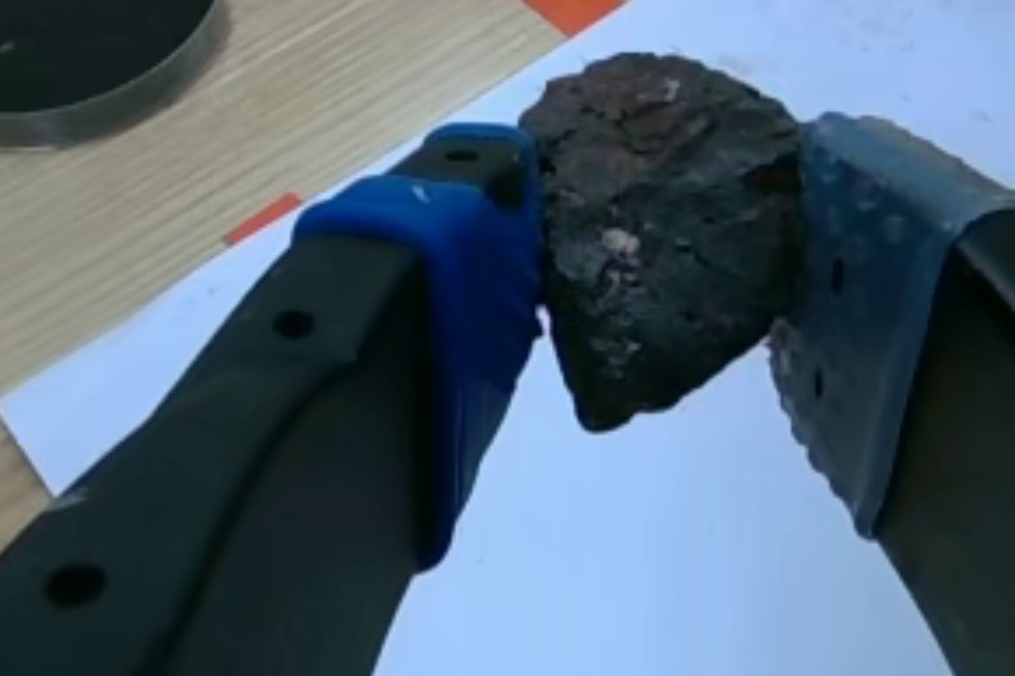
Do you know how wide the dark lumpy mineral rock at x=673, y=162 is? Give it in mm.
27mm.

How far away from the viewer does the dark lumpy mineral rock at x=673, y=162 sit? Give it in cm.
14cm.

